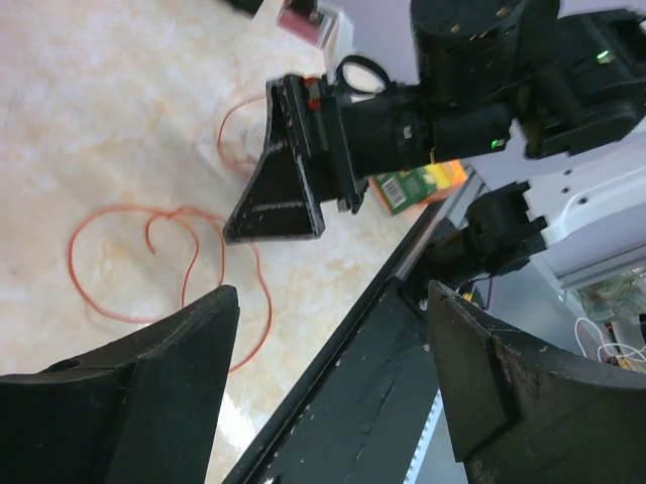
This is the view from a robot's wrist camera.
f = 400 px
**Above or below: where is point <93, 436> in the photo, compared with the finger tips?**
Point <93, 436> appears below the finger tips in the photo.

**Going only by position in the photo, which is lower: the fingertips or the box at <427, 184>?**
In the photo, the fingertips appear lower than the box at <427, 184>.

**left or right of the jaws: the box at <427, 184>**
Confirmed: right.

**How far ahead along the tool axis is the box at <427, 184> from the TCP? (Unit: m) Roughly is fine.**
Approximately 0.29 m.

